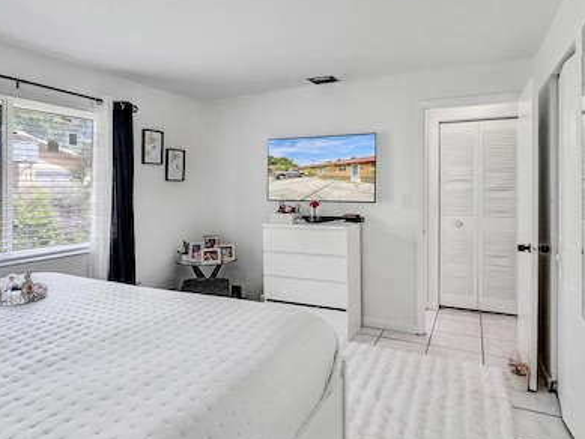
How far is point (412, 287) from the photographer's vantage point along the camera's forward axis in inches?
155

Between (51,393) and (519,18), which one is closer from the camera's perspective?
(51,393)

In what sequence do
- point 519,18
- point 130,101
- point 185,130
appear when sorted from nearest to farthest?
point 519,18
point 130,101
point 185,130

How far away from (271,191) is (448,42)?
2181 millimetres

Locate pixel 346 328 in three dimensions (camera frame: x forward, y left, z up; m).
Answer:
(3.70, -0.44, -0.92)

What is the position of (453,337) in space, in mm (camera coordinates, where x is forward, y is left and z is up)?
(3929, -1389, -1023)

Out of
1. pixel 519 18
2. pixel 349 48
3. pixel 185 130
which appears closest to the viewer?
pixel 519 18

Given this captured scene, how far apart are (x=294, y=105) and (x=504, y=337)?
2.90 metres

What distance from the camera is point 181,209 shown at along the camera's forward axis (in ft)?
14.6

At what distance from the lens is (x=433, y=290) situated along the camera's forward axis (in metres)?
4.89

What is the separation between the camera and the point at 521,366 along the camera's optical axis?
9.72 ft

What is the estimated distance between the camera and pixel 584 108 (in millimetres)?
1665

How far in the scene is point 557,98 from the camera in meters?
2.65

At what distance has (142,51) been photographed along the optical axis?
294 cm

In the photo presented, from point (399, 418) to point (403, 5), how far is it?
2.30 m

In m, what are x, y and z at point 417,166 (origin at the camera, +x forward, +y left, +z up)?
(3.82, -1.09, 0.49)

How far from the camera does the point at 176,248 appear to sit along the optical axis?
174 inches

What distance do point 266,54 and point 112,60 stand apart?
1.25 m

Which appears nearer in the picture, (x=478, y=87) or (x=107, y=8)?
(x=107, y=8)

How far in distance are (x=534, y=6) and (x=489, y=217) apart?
101 inches

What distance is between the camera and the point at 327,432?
1.69 metres

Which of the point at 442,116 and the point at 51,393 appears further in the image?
the point at 442,116

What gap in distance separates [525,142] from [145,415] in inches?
110
